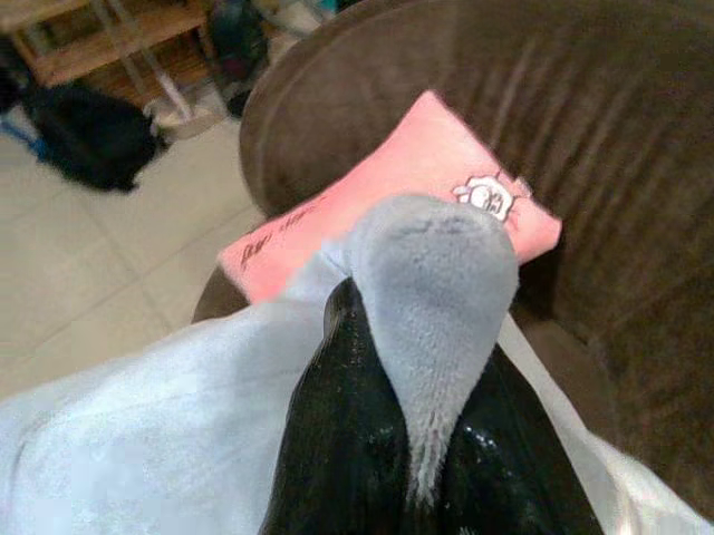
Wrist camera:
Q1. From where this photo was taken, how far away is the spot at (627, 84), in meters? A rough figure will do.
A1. 0.49 meters

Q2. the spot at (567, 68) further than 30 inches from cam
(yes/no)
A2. no

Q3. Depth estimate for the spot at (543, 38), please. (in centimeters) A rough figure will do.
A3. 54 centimeters

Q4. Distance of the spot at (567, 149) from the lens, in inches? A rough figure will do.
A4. 22 inches

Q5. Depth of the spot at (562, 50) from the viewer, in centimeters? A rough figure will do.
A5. 53 centimeters

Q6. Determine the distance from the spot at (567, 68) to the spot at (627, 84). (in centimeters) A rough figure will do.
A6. 7 centimeters

